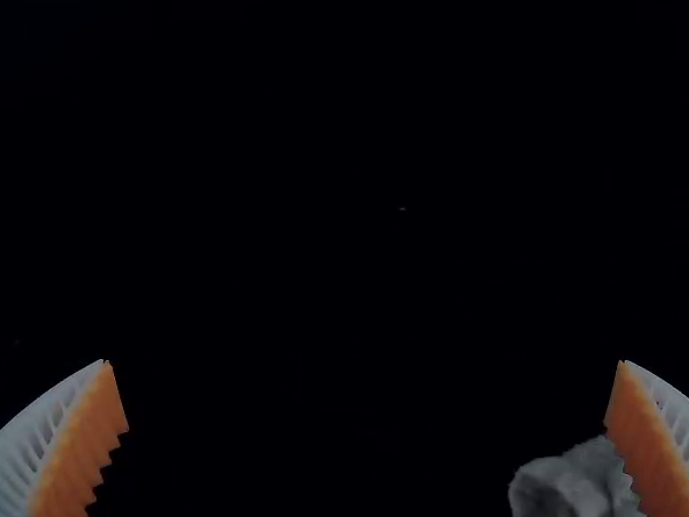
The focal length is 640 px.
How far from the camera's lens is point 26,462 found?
9.0cm

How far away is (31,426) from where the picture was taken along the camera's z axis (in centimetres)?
9.7

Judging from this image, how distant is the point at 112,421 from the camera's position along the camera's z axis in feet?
0.382

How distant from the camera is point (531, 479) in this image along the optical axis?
18.6 centimetres

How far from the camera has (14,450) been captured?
91 millimetres

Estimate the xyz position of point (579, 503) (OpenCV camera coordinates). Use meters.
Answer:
(0.072, 0.076, 0.174)

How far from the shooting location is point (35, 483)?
88mm

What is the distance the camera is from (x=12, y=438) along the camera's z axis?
0.305ft

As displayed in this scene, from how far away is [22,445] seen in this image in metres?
0.093

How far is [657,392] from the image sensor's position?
10.6 cm
